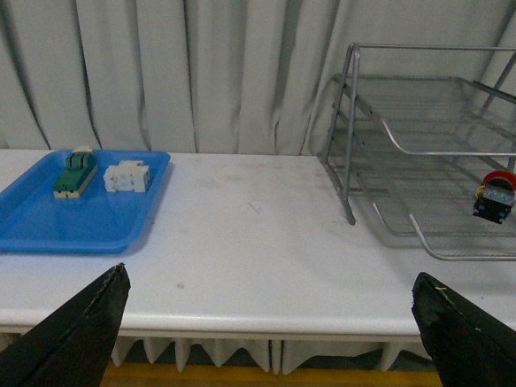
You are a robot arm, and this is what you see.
How far to the side of the end effector does the rack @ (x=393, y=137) lie? Measure in mm.
Answer:
right 202
How far do the fingertips need to slide left or right to match up with the button? Measure in mm.
Answer:
right 310
Along the approach axis only, how far from the fingertips to the rack? Measure in mm.
Answer:
358
What is the remaining forward travel for the fingers to reach the button? Measure in mm.
Answer:
290
